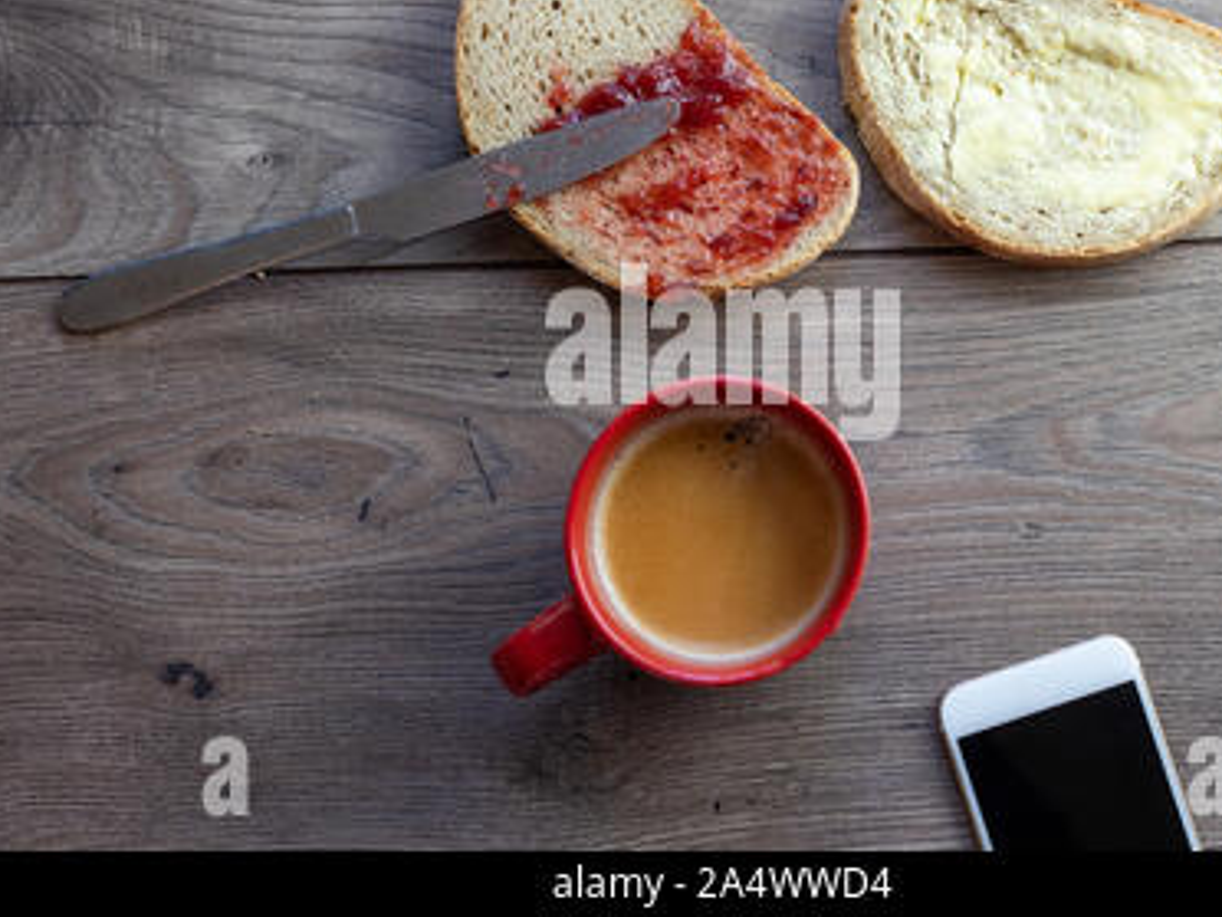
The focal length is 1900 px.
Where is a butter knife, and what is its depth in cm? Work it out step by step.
Position in the image: (372, 218)
Endpoints: (57, 317), (675, 119)
Size in the image = √((675 - 57)² + (317 - 119)²) = 649 px
Actual size ≈ 20.4 cm
Distance = focal length × actual size / size in the image = 1900 × 20.4 / 649 = 59.7 cm
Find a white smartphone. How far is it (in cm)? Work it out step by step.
Position in the image: (1065, 757)
Endpoints: (944, 698), (1194, 826)
Size in the image = √((1194 - 944)² + (826 - 698)²) = 281 px
Actual size ≈ 8.8 cm
Distance = focal length × actual size / size in the image = 1900 × 8.8 / 281 = 59.5 cm
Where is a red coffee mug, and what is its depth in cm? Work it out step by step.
Position in the image: (589, 599)
Endpoints: (507, 685), (836, 432)
Size in the image = √((836 - 507)² + (685 - 432)²) = 415 px
Actual size ≈ 12.1 cm
Distance = focal length × actual size / size in the image = 1900 × 12.1 / 415 = 55.4 cm
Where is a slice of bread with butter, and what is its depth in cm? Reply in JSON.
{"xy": [1042, 103], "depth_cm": 61.4}
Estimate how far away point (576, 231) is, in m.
0.600
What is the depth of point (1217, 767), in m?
0.602
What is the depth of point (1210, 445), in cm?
61.2
